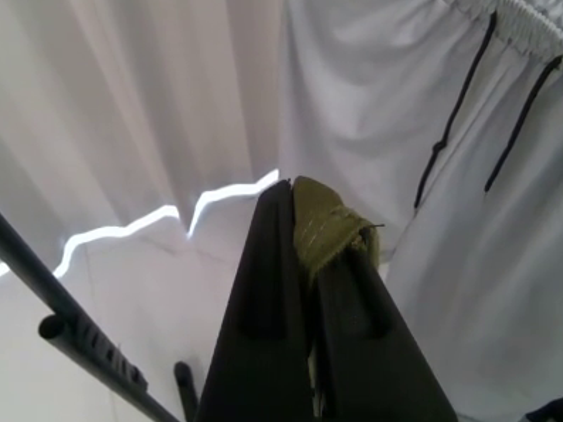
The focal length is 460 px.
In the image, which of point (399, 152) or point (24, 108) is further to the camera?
point (24, 108)

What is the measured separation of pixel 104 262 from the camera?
1.287 m

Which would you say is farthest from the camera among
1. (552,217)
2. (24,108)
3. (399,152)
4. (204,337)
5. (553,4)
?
(204,337)

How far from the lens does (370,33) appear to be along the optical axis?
0.368 meters

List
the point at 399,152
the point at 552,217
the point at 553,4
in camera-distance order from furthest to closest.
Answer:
1. the point at 399,152
2. the point at 552,217
3. the point at 553,4

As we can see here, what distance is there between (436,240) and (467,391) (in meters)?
0.284

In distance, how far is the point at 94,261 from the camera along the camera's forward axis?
1290 mm

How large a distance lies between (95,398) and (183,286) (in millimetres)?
343

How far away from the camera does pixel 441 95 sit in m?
0.364

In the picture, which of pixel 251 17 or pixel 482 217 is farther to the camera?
pixel 251 17

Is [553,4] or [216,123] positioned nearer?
[553,4]

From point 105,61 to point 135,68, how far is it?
61 mm

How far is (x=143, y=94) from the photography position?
98.4 centimetres

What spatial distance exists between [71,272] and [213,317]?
0.437m

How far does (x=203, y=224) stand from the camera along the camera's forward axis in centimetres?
135.4

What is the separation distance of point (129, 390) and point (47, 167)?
2.310 ft

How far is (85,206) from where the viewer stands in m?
1.232

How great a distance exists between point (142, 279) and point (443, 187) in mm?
1012

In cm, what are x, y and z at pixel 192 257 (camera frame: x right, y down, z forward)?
(-25.3, 13.0, 129.2)

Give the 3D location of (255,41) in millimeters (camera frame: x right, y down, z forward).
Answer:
(-60, -390, 1061)

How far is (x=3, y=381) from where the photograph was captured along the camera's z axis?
1.099 m

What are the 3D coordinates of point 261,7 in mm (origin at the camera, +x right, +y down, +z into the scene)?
(-44, -441, 997)

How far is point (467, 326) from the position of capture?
1.736ft
